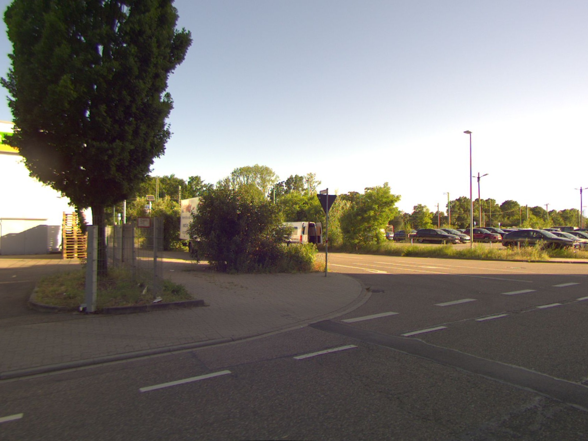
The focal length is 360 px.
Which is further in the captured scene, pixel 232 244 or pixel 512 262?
pixel 512 262

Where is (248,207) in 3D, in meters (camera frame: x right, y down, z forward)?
(-1.88, -0.51, 14.66)

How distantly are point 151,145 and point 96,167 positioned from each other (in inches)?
60.3

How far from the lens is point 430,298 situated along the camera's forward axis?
898 cm

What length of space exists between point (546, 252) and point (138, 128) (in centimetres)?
2589

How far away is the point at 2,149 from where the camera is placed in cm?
2192

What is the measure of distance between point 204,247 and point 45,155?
7.00 meters

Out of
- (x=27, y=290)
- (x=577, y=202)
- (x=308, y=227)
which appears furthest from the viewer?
(x=577, y=202)

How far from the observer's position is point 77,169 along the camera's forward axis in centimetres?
888

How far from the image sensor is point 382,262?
1848cm

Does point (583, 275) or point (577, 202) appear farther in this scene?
point (577, 202)

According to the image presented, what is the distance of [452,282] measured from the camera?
39.3ft

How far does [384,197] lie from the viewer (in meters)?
31.7

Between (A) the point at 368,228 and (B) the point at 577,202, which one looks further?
(B) the point at 577,202

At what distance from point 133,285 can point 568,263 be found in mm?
20478

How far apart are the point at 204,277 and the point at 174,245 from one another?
17214 millimetres

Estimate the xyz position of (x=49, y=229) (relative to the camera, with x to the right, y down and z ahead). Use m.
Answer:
(-16.21, 0.58, 23.25)

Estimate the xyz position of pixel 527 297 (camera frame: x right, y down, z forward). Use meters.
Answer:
(5.59, 1.77, 8.96)

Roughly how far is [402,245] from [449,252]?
3.61 m

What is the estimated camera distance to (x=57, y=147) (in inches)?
347

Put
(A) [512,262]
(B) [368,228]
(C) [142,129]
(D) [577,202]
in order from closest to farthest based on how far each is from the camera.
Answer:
(C) [142,129] → (A) [512,262] → (B) [368,228] → (D) [577,202]

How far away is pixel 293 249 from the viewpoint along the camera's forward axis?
613 inches

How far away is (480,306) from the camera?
786 centimetres
